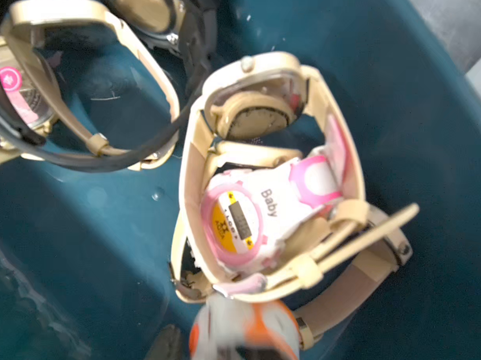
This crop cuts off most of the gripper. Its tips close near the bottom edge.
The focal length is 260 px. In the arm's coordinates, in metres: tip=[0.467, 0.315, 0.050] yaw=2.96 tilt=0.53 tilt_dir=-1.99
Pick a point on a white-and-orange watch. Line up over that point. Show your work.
White-and-orange watch: at (268, 323)
Spot straight below the gripper: (204, 315)
Gap right in the image ~ 0.013 m
Gap up in the image ~ 0.016 m (as if seen from straight overhead; perspective puts the point's pixel below the landing spot)
Image right, in the arm's axes = (cos(yaw), sin(yaw)) = (cos(2.96), sin(2.96)) = (-0.984, 0.181)
Image up, in the arm's axes = (-sin(yaw), cos(yaw)) = (-0.181, -0.984)
Move = gap right * image right + gap up * image up = 0.013 * (-0.984, 0.181) + 0.016 * (-0.181, -0.984) = (-0.016, -0.013) m
New position = tip + move = (0.467, 0.315) + (-0.016, -0.013) = (0.451, 0.302) m
Distance to move = sqrt((-0.016)**2 + (-0.013)**2) = 0.021 m
Lined up to begin with (within 0.02 m)? 0.021 >= 0.02, so no
